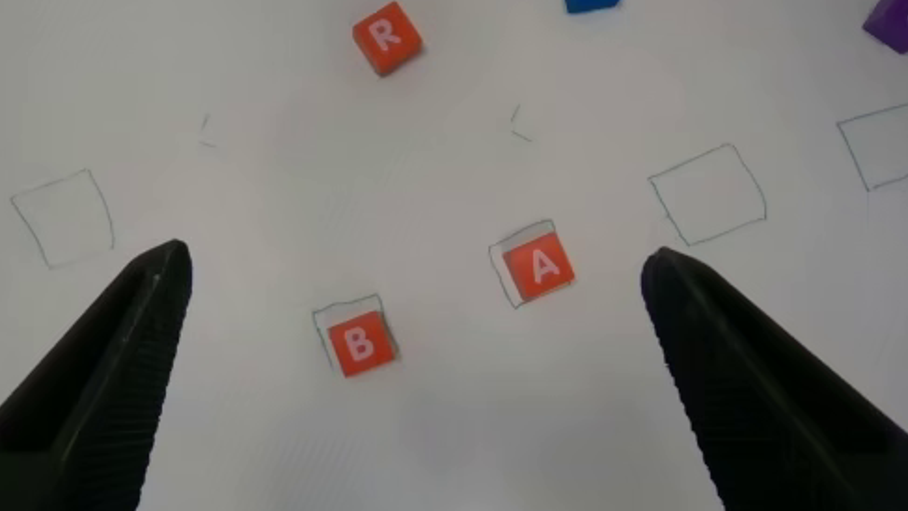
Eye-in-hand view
**Question:** The purple block located at x=905, y=17 to the pen-drawn square located at x=709, y=193, how far (m)? Answer in JSON.
**Answer:** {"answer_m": 0.153}

**Question:** Give me the width of the pen-drawn square located at x=709, y=193, please. [m] Answer in JSON.
**Answer:** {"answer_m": 0.057}

**Question:** What's the distance to the purple block located at x=905, y=17 from the camera position (m)? Answer in JSON.
**Answer:** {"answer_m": 0.355}

